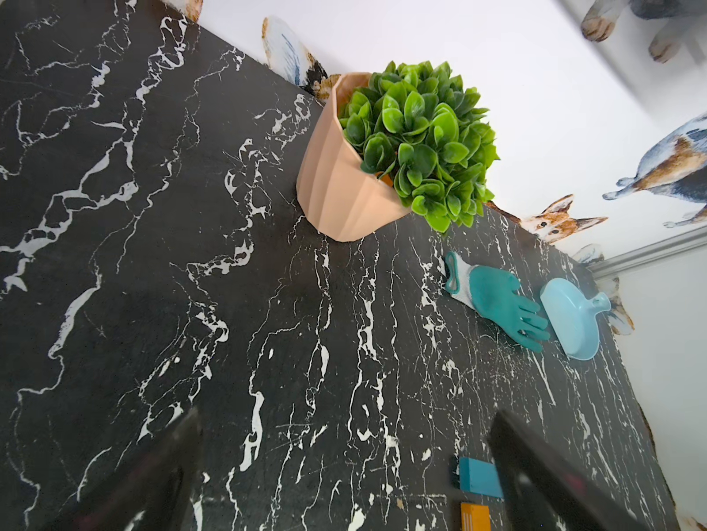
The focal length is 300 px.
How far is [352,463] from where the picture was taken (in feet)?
0.892

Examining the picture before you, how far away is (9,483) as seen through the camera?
16.5cm

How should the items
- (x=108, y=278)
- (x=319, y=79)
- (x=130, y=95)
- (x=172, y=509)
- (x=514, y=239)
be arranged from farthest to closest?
(x=514, y=239), (x=319, y=79), (x=130, y=95), (x=108, y=278), (x=172, y=509)

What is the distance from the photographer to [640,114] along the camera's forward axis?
1.499 ft

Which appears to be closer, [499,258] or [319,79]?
[319,79]

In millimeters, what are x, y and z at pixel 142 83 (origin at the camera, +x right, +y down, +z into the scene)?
(-210, -169, 288)

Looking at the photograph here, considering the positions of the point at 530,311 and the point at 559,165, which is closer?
the point at 530,311

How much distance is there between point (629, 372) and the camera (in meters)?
0.706

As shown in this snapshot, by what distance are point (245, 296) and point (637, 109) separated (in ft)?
2.015

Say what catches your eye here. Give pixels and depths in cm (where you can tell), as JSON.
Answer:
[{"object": "teal bar", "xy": [479, 477], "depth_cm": 32.6}, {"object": "orange bar", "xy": [475, 517]}]

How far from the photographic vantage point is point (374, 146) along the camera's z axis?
22.6cm

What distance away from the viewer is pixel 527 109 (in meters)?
0.460

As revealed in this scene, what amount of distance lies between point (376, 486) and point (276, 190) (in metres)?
0.295

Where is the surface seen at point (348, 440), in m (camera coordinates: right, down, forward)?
(-0.005, 0.151, 0.277)

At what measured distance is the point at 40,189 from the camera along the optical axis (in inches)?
8.50

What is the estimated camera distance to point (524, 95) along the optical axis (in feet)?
1.446

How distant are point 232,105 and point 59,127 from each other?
0.158m

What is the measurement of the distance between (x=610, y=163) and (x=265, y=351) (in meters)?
0.650
